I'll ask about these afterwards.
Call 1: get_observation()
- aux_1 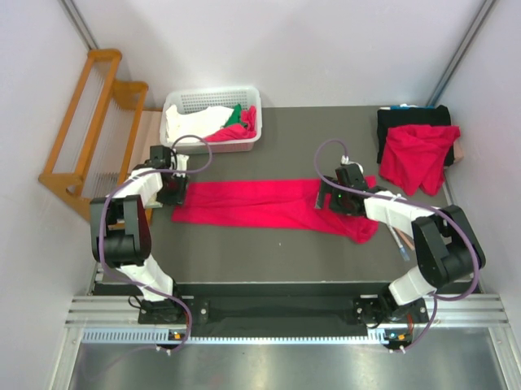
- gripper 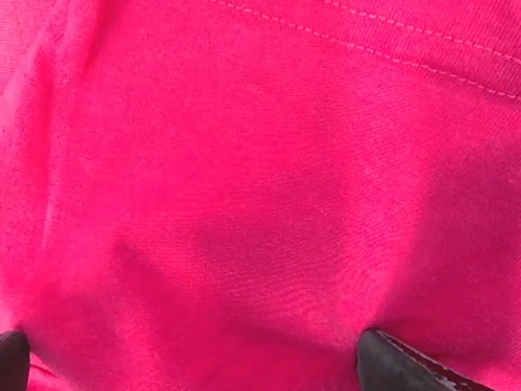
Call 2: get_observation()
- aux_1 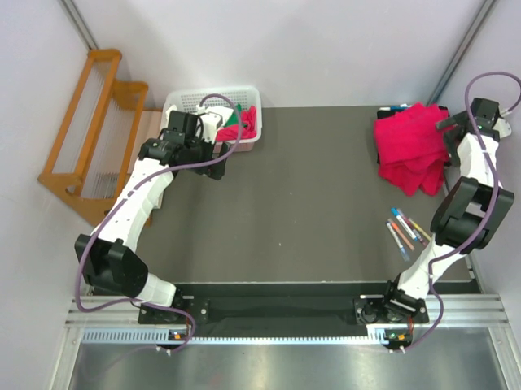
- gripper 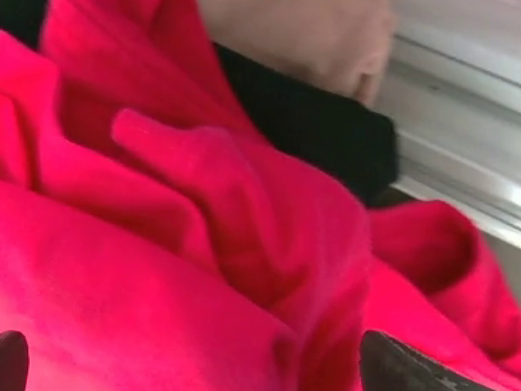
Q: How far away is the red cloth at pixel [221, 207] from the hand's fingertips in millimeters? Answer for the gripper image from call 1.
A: roughly 38 mm
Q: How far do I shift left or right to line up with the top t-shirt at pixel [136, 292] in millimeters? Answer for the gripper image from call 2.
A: Maybe 15 mm to the left.
